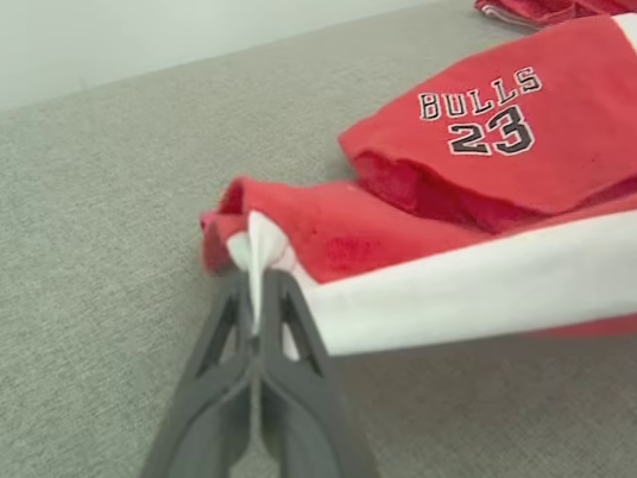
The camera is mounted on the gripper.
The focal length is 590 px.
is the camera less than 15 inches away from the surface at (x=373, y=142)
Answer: Yes
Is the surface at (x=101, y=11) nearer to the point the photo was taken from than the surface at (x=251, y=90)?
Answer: No
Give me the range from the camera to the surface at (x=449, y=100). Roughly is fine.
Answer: 11 inches
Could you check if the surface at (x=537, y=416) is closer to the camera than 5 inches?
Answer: No
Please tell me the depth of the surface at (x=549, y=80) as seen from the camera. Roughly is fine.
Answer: 10 inches
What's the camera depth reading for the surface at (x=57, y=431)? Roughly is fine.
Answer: 6 inches
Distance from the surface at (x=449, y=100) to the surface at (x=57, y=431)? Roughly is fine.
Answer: 8 inches
